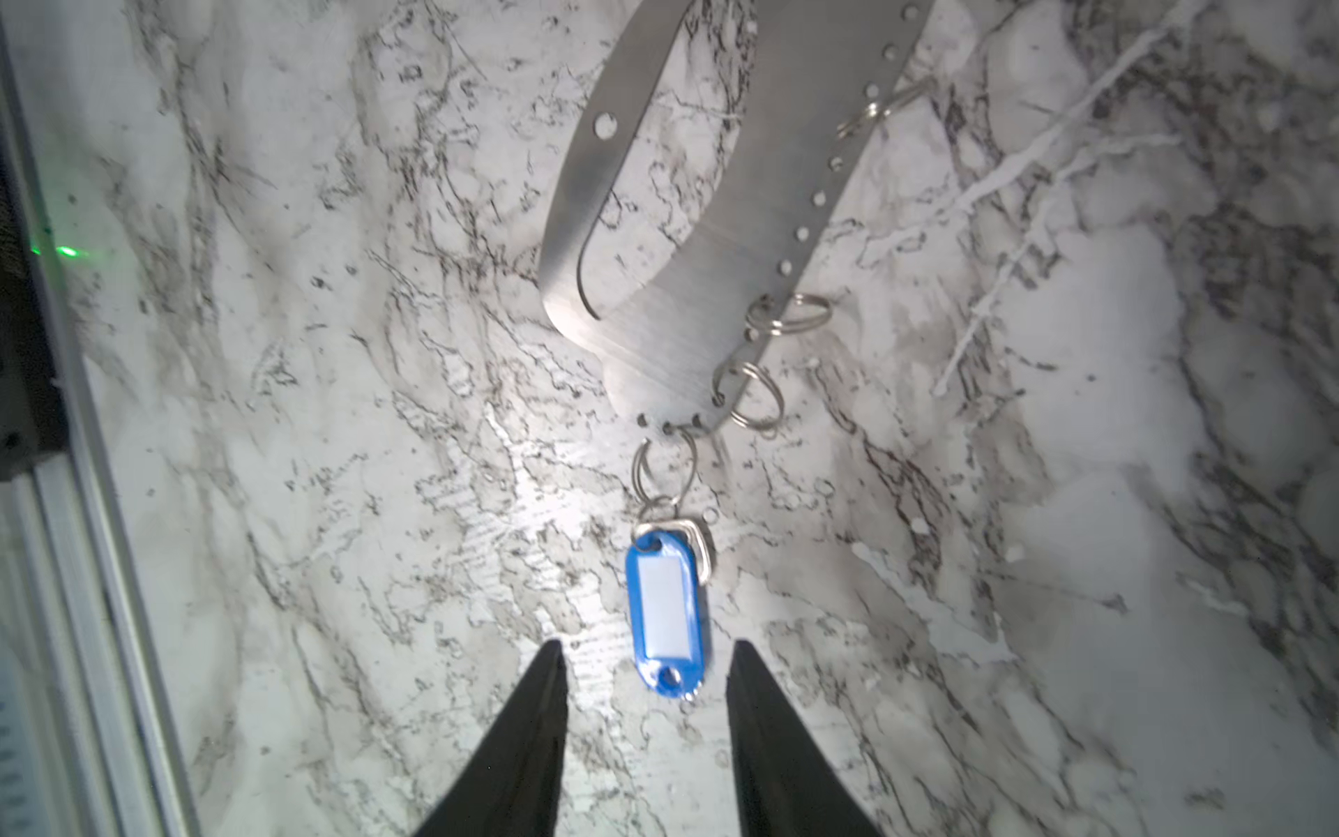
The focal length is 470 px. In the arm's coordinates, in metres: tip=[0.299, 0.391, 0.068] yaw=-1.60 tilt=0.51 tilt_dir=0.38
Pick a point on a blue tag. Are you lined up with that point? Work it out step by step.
Blue tag: at (662, 565)
Where the gripper would land: (680, 577)
Error right in the picture ≈ -0.005 m
Error up in the picture ≈ 0.003 m
Picture right, in the arm's axes = (cos(yaw), sin(yaw)) = (cos(-1.60), sin(-1.60)) = (-0.029, -1.000)
Picture up, in the arm's axes = (-sin(yaw), cos(yaw)) = (1.000, -0.029)
Move = error right × picture right + error up × picture up = -0.005 × (-0.029, -1.000) + 0.003 × (1.000, -0.029) = (0.003, 0.005) m
Goal = tip + move = (0.299, 0.391) + (0.003, 0.005) = (0.302, 0.396) m
Distance to move = √(0.003² + 0.005²) = 0.006 m
Lined up (within 0.02 m)? 0.006 < 0.02, so yes
